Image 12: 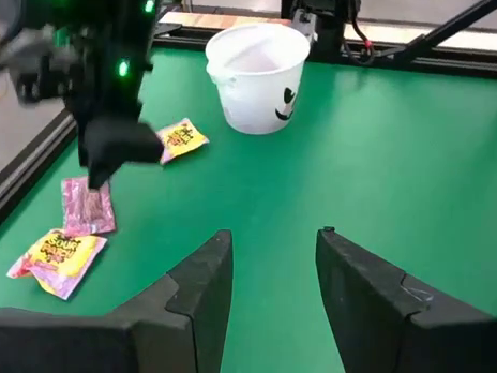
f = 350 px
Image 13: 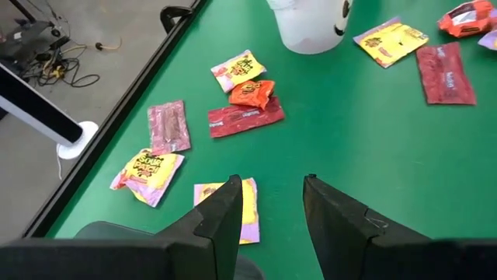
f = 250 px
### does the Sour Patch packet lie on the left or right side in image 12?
Left

